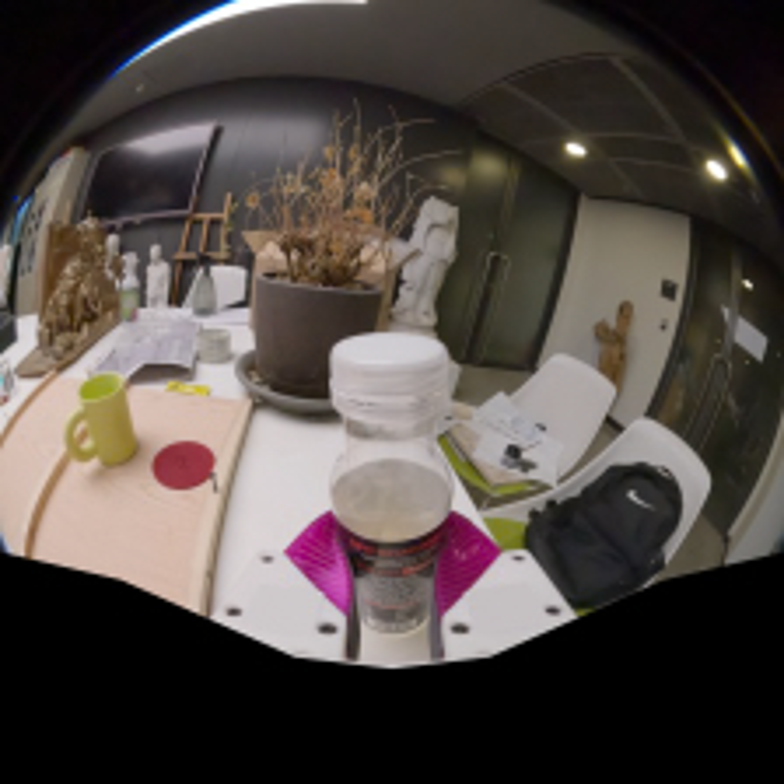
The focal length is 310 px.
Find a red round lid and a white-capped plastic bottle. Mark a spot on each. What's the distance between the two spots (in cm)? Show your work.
Red round lid: at (176, 467), depth ≈ 29.5 cm
White-capped plastic bottle: at (393, 484), depth ≈ 9.3 cm
Gap in the image plane ≈ 27.4 cm
Depth gap = 29.5 − 9.3 = 20.2 cm
Total distance = √(gap in the image plane² + depth gap²) = √(27.4² + 20.2²) = 34.0 cm
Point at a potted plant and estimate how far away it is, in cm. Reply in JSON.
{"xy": [337, 218], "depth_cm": 47.9}
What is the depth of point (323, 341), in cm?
44.7
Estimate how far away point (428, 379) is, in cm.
8.4
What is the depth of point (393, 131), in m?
1.964
